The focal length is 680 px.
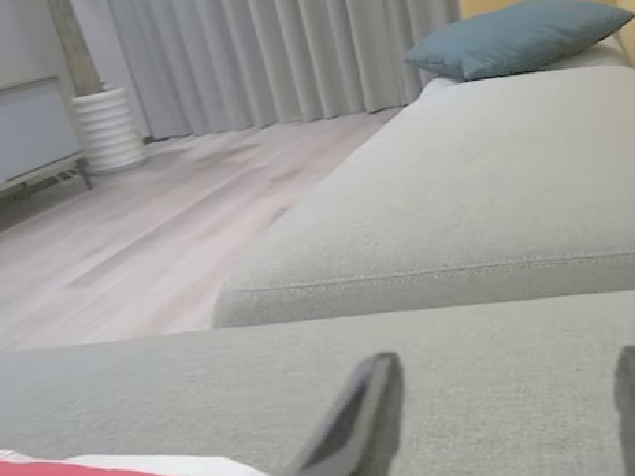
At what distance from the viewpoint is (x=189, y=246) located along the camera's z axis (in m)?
2.157

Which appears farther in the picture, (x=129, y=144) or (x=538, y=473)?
(x=129, y=144)

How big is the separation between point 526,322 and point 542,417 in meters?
0.111

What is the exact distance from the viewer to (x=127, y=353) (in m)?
0.516

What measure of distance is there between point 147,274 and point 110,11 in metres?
2.745

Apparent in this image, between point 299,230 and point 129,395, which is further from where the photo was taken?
point 299,230

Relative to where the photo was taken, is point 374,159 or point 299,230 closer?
point 299,230

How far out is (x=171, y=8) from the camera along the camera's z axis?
4173 millimetres

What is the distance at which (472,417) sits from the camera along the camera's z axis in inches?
11.89

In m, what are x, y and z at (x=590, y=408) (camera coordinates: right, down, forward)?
(0.120, 0.076, 0.281)

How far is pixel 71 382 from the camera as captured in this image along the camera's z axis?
0.484m

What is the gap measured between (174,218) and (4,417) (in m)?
2.113

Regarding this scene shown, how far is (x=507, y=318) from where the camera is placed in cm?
40.5

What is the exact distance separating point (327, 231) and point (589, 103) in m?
0.587

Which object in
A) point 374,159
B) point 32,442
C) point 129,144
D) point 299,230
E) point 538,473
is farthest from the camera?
point 129,144

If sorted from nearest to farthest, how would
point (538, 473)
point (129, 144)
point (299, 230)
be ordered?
point (538, 473) → point (299, 230) → point (129, 144)

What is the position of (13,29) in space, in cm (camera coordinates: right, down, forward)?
(-131.1, -91.4, 356.0)

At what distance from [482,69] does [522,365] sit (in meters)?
1.392

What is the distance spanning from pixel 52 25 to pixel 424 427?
151.85 inches

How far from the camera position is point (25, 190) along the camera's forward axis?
11.778 ft

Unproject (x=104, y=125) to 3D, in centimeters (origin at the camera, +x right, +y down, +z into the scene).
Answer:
(-96.2, -51.6, 362.9)

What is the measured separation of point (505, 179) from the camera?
72.4cm

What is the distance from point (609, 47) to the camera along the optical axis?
183.9 centimetres
